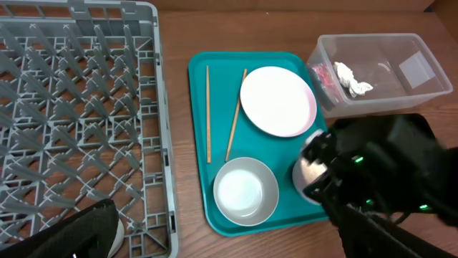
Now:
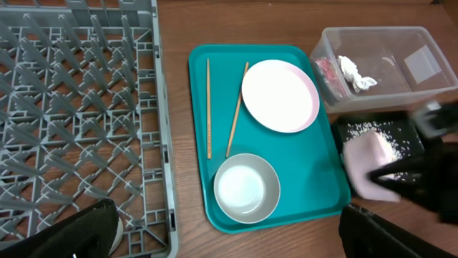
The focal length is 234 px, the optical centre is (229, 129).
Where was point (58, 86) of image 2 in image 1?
[62, 93]
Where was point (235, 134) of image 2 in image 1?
[234, 139]
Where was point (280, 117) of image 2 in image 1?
[278, 121]
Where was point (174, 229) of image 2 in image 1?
[174, 231]
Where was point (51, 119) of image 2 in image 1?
[55, 125]
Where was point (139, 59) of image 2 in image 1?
[140, 67]
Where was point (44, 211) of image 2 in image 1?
[46, 214]
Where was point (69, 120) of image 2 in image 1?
[72, 126]
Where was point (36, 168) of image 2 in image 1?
[40, 173]
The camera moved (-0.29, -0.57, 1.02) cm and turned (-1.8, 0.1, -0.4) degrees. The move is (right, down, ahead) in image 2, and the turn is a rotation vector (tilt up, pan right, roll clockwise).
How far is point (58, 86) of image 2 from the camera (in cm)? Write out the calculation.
Same point in image 1: (62, 93)
Lens distortion: small
Corrected for the turn = (62, 93) rotated by (1.8, -0.1, 0.4) degrees = (61, 84)
Shift in x = 61 - 58 = 3 px, too small to triangulate
Depth ≈ 44.5 cm
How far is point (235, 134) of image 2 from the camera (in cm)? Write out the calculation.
Same point in image 1: (234, 139)
Lens distortion: small
Corrected for the turn = (234, 139) rotated by (1.8, -0.1, 0.4) degrees = (234, 132)
Shift in y = 132 - 134 = -2 px, too small to triangulate
Depth ≈ 49.0 cm
